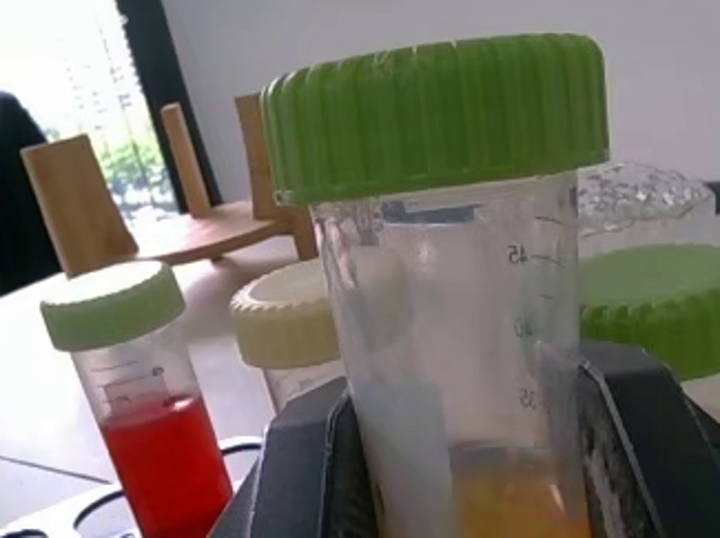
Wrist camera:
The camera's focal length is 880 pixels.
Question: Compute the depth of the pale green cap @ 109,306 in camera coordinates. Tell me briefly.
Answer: Relative to the camera, the pale green cap @ 109,306 sits at a depth of 20.6 centimetres.

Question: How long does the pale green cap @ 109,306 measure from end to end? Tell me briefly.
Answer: The estimate for the length of the pale green cap @ 109,306 is 3.4 centimetres.

